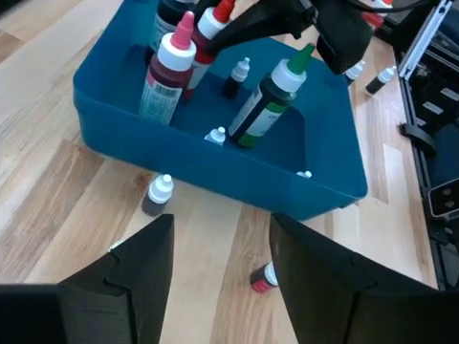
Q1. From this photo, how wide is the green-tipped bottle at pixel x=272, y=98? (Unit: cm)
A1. 3.5 cm

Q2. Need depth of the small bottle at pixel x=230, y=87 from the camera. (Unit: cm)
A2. 36.0 cm

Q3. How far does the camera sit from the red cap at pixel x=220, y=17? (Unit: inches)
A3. 10.3 in

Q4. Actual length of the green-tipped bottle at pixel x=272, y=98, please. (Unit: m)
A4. 0.118 m

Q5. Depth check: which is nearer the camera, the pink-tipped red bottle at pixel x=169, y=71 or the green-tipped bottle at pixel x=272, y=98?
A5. the pink-tipped red bottle

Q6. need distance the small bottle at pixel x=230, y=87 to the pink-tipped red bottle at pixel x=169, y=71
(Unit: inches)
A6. 5.6 in

